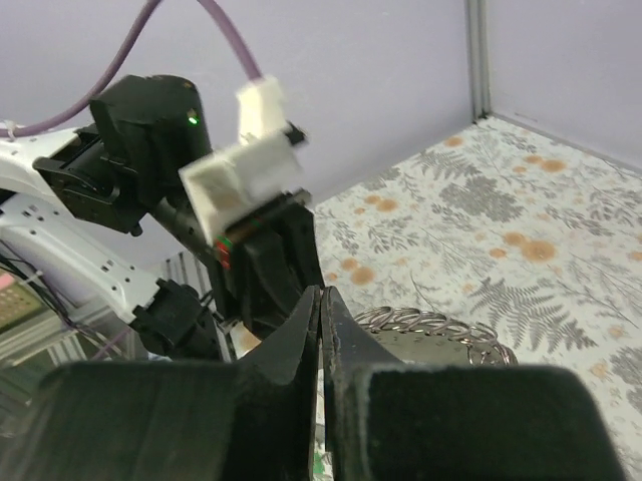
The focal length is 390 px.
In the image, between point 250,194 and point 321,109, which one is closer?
point 250,194

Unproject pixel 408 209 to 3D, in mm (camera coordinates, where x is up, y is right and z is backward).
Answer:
(65, 156, -728)

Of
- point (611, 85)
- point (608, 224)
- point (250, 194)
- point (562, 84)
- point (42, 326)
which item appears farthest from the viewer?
point (42, 326)

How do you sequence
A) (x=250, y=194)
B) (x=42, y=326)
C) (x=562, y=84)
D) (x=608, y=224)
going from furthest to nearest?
(x=42, y=326), (x=562, y=84), (x=608, y=224), (x=250, y=194)

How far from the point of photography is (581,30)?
62.9 centimetres

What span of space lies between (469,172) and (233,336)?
0.529 meters

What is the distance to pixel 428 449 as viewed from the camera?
0.030 metres

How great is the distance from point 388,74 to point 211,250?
706 mm

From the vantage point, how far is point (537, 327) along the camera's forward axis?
19.26 inches

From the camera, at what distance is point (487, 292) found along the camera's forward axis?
0.548 m

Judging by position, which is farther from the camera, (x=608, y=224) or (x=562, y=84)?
(x=562, y=84)

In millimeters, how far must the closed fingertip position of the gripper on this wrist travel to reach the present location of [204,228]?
105

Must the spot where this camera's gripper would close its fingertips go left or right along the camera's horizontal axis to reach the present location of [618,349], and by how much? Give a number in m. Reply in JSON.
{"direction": "right", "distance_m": 0.335}

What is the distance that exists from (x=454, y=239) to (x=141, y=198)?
49.2 cm

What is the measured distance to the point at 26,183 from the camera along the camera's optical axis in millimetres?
333

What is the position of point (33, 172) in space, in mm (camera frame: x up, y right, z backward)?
(57, -231, -308)

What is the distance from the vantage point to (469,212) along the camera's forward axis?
0.675 meters

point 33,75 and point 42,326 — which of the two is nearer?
point 33,75

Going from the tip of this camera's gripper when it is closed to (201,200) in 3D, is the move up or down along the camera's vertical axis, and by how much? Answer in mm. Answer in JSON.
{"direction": "up", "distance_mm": 42}

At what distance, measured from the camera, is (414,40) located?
0.791 metres

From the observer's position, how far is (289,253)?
0.253 metres

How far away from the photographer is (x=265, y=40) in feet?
2.265

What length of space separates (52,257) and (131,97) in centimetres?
31.7

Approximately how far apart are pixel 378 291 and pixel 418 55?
52.2 centimetres

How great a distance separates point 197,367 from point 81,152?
340 mm

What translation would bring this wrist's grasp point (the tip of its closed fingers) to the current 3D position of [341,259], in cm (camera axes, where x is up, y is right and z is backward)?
(-0.6, 3.0, -53.7)

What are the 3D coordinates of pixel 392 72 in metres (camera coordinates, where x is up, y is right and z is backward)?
(0.358, 0.142, -0.812)
